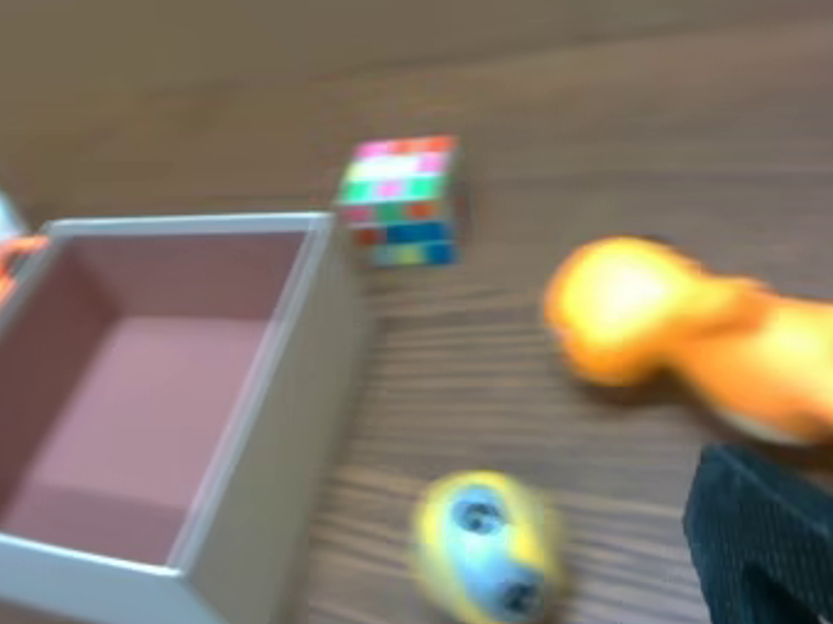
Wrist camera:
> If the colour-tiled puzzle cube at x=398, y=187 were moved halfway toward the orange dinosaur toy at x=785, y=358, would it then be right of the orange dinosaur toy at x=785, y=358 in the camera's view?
no
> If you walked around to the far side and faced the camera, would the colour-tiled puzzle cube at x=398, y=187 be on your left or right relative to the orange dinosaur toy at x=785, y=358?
right
